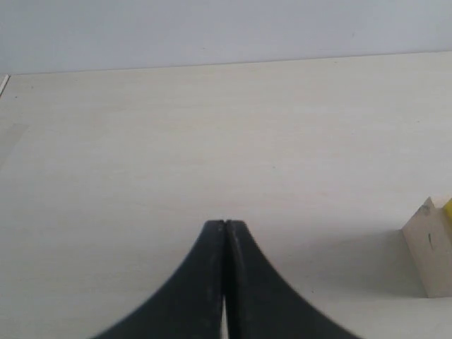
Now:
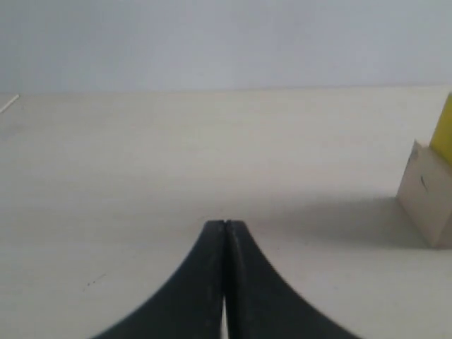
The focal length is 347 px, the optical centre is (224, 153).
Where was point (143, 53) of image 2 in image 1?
[138, 31]
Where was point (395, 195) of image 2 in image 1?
[400, 227]
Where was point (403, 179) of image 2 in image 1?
[411, 220]
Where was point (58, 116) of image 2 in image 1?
[56, 110]
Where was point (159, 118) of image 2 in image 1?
[162, 112]
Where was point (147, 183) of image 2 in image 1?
[160, 211]
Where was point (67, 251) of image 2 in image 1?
[95, 300]
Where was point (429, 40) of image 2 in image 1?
out of view
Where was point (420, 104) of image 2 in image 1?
[441, 87]
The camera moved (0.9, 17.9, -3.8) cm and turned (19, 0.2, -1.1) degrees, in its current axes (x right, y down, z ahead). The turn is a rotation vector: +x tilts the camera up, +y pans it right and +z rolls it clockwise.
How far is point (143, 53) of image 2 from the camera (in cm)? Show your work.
In image 1: (138, 31)
Lens distortion: small
Without the rotation = (138, 31) rotated by (-19, -0.2, 1.1) degrees = (143, 149)
Shift in y = 149 - 53 = 96 px
Pixels from centre = 149 - 153 = -4 px
Depth = (focal length × move down - pixels from centre × move ahead) / shift = (347 × 17.9 - (-4) × (-3.8)) / 96 = (6211.3 - 15.2) / 96 = 6196.1 / 96 = 64.5 cm
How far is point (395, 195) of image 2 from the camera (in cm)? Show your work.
In image 1: (400, 227)
Lens distortion: small
Without the rotation = (400, 227) rotated by (-19, -0.2, 1.1) degrees = (421, 366)
Shift in y = 366 - 195 = 171 px
Pixels from centre = 366 - 153 = 213 px
Depth = (focal length × move down - pixels from centre × move ahead) / shift = (347 × 17.9 - 213 × (-3.8)) / 171 = (6211.3 - (-809.4)) / 171 = 7020.7 / 171 = 41.1 cm
